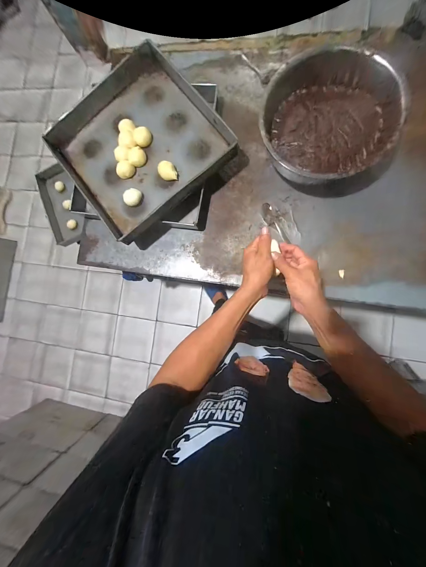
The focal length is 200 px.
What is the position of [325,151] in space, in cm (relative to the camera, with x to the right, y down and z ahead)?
(32.6, -38.5, 59.2)

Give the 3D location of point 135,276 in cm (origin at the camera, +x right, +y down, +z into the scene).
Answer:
(-37.5, -3.3, 98.8)

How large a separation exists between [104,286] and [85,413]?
99.1 cm

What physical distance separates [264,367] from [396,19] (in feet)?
8.04

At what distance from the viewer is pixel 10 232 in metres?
1.80

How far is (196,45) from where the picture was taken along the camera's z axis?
61.17 inches

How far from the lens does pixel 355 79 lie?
1.884 ft

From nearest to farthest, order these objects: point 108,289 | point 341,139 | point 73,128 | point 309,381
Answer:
1. point 309,381
2. point 341,139
3. point 73,128
4. point 108,289

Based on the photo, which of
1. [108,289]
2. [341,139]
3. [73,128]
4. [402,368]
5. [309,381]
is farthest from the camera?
[108,289]

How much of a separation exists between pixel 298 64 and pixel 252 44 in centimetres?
147.8

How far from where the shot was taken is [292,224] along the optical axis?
0.66 meters

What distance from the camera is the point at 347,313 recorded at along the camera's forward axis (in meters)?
1.43

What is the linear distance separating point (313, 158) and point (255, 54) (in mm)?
439

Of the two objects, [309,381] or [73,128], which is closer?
[309,381]

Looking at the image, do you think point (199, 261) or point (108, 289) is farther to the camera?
point (108, 289)

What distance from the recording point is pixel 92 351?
159.2cm

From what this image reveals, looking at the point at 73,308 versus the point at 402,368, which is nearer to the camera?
the point at 402,368

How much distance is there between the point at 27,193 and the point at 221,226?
219.1 cm

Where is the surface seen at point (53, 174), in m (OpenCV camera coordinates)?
(-1.009, -0.691, 1.290)

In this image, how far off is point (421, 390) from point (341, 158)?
1.36 meters

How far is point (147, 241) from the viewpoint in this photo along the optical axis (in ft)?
2.34

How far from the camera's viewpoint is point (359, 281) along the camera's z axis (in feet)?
1.98

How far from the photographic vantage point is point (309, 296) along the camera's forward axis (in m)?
0.38
